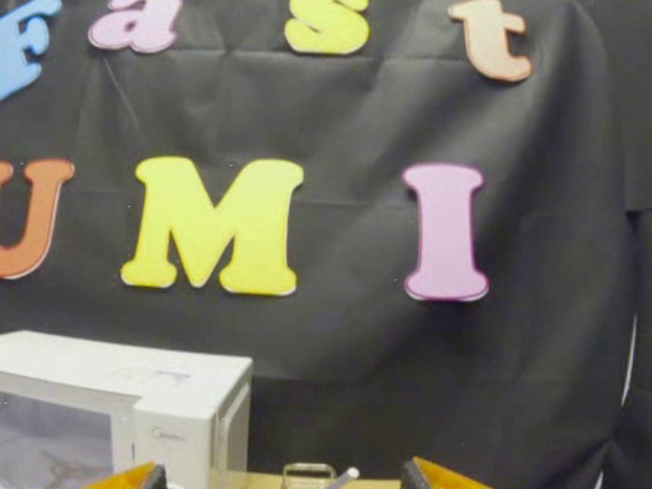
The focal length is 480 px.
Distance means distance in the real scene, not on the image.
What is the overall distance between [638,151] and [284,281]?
831mm

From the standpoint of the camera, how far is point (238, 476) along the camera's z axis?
0.61 metres

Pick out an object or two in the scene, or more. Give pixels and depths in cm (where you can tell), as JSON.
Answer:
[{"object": "microwave", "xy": [91, 422]}, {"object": "spoon", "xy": [344, 479], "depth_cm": 52.6}]

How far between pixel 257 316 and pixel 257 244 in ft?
0.51

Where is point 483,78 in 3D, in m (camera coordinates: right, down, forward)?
(0.351, -0.414, 0.939)

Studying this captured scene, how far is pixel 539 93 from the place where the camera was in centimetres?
91.8

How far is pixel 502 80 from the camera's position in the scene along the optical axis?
3.058ft

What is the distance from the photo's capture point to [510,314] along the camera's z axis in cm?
86.7

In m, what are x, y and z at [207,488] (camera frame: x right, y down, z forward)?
(-0.117, 0.284, 0.413)

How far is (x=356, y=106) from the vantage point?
3.051 ft

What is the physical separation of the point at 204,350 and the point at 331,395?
0.26 meters

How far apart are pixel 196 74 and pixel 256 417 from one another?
0.82 meters

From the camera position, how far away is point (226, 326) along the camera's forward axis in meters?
0.87

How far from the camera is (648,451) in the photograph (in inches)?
26.89

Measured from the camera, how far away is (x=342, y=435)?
2.739 ft
